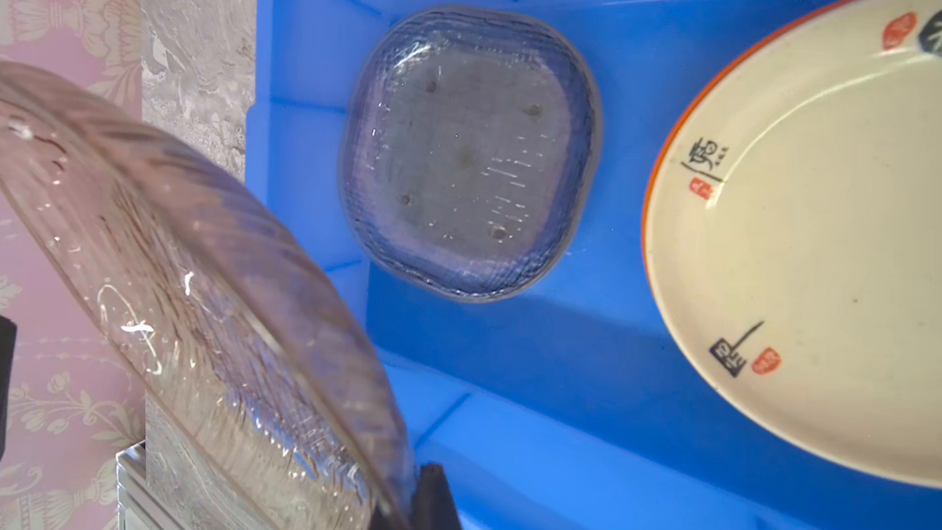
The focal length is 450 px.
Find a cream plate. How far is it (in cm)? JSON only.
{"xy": [846, 203], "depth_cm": 16.6}
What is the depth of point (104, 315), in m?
0.166
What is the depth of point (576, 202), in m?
0.221
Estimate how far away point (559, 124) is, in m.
0.229
